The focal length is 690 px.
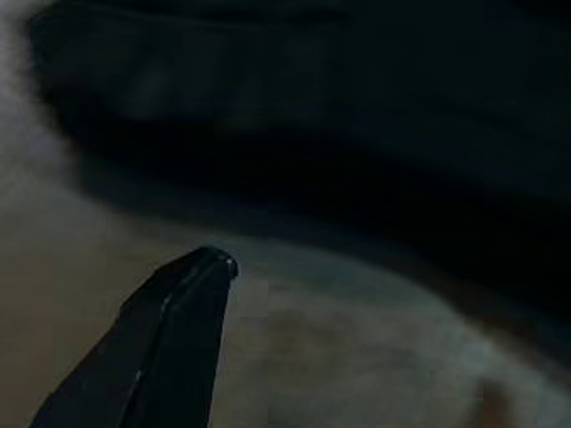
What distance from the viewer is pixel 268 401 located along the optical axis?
0.134m

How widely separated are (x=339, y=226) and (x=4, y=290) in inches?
2.61

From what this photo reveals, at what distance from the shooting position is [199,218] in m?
0.149

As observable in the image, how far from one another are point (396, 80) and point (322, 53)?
0.015 m

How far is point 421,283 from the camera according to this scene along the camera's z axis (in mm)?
146

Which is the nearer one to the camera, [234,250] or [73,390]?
[73,390]

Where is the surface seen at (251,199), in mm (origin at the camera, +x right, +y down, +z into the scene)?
(-6, -3, 146)

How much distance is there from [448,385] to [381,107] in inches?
2.24

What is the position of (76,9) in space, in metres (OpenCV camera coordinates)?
(-0.040, -0.040, 0.139)

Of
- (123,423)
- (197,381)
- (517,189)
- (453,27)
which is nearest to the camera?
(123,423)

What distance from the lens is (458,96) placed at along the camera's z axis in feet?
0.443

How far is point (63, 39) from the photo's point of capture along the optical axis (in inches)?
5.34

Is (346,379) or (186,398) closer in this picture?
(186,398)

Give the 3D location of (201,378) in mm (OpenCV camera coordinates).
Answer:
(-11, 22, 97)

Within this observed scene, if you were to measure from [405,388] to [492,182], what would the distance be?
0.145ft

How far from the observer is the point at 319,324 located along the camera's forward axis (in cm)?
14.2

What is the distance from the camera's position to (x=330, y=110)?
0.418ft

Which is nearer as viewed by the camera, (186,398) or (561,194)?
(186,398)

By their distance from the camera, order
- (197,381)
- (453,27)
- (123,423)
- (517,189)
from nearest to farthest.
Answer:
1. (123,423)
2. (197,381)
3. (517,189)
4. (453,27)

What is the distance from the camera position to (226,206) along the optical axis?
14.8 cm

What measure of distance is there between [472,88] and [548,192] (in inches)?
1.07

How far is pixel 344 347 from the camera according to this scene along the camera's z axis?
0.459 ft
